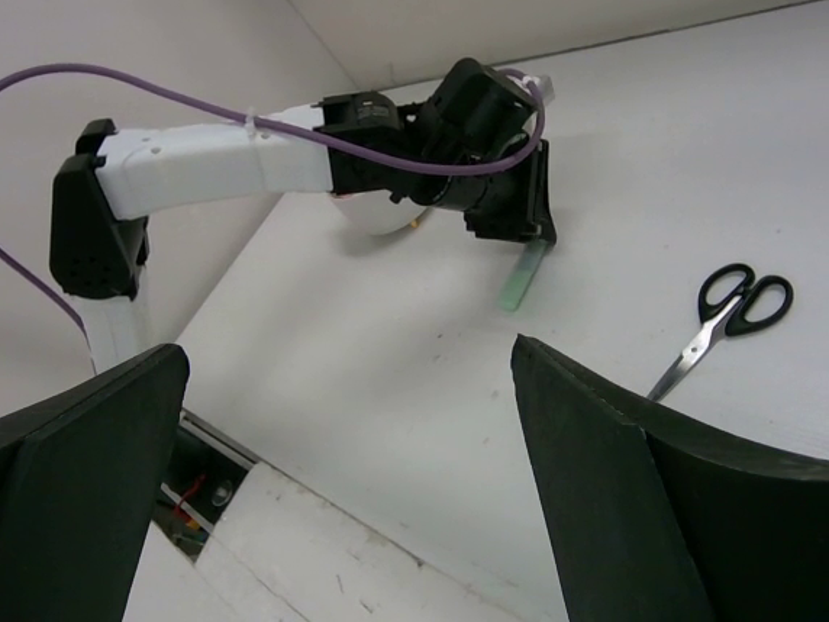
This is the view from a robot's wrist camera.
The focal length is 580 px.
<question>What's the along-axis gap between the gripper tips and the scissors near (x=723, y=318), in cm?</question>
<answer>Approximately 18.3cm.</answer>
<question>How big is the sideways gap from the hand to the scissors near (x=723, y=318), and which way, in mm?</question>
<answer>Probably 289mm right.</answer>
